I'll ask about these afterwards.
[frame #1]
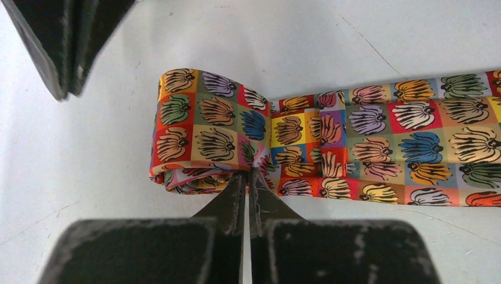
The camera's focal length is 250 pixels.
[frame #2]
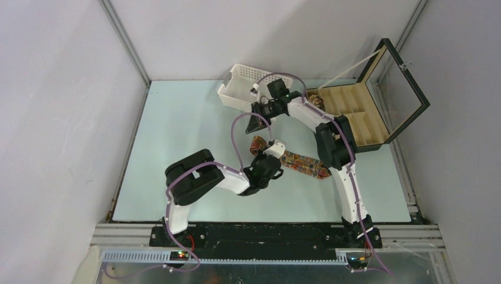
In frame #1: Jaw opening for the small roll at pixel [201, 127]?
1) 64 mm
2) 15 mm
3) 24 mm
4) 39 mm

1

